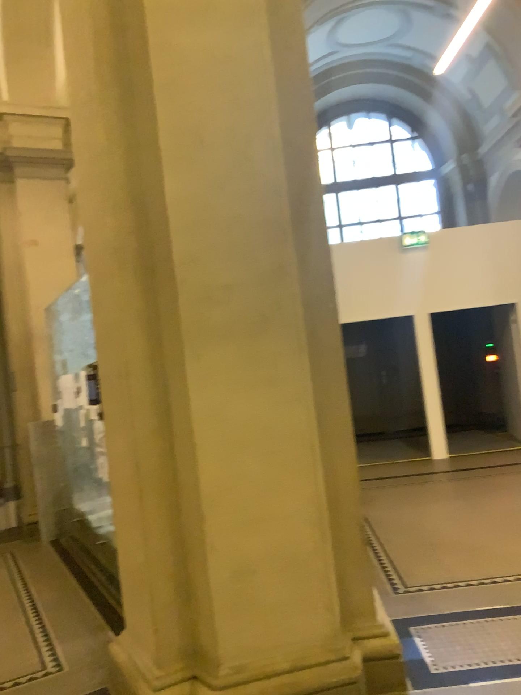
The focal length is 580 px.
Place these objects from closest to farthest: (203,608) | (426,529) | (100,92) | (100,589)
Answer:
(203,608) < (100,92) < (100,589) < (426,529)

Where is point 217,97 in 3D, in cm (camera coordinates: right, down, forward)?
(-19, -111, 266)

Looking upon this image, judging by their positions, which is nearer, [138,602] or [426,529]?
[138,602]

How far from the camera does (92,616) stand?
12.8 ft

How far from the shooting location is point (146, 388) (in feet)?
8.69

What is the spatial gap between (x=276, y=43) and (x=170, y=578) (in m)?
2.59

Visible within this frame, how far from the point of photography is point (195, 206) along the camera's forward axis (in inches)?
103

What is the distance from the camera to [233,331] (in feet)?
8.56

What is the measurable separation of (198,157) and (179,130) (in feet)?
0.48

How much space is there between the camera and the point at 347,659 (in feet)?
8.56

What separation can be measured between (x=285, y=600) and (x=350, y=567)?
382mm

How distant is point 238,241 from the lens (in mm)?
2633

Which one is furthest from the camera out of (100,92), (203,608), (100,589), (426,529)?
(426,529)

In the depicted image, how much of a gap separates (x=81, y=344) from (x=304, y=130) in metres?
2.32

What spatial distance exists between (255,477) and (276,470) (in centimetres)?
11

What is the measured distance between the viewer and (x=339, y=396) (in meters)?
2.90

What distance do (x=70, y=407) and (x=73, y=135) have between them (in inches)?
93.0

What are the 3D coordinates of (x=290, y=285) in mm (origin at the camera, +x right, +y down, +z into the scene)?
(145, -256, 2705)

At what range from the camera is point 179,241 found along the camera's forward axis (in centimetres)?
258

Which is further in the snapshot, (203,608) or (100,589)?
(100,589)

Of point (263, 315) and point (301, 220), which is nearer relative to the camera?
point (263, 315)

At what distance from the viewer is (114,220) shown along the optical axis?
2654 mm

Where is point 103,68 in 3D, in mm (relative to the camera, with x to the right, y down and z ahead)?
(-728, -1268, 2703)
